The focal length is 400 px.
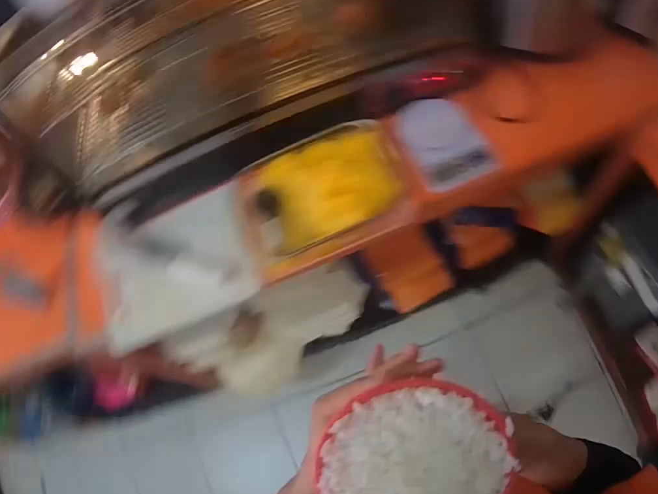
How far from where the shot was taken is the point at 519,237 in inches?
47.06

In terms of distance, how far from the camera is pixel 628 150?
2.213 ft

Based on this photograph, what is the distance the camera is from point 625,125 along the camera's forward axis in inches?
26.06

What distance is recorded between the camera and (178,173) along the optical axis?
78.9 centimetres

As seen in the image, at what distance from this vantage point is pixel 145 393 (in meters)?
1.36

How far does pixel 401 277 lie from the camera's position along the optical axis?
112.2cm

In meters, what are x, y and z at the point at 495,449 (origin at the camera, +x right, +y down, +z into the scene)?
(0.071, 0.093, 0.152)

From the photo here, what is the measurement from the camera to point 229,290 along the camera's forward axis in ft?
2.28

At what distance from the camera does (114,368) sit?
4.304 ft

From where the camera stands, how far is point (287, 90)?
2.368 feet

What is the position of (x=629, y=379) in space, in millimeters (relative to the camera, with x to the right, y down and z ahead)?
(1031, 494, 1058)

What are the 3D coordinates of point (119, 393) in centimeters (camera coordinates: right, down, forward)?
(-85.4, 58.0, 136.4)
